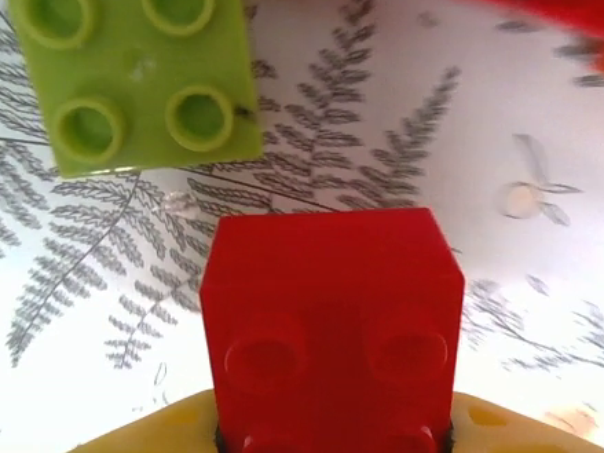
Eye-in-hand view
Question: dist the lime brick near (135, 53) to the surface at (523, 124)?
Answer: 0.07 m.

Question: Determine whether the lime brick near (135, 53) is positioned at a distance of less than 0.098 m from the camera.
Answer: Yep.

Question: Is it the case that the surface at (169, 331) lies farther from the camera than the red brick near (333, 350)?
Answer: Yep.

Question: does the surface at (109, 449) exceed 0.03 m in distance from the camera
Answer: Yep.

Question: Between the surface at (169, 331) and the red brick near (333, 350), how far is it?
Answer: 0.06 m.

Question: i need the depth for the surface at (523, 124)
Answer: 0.10 m.

Question: How far off is the surface at (219, 342) from whoever took this picture?
Answer: 0.07 m.

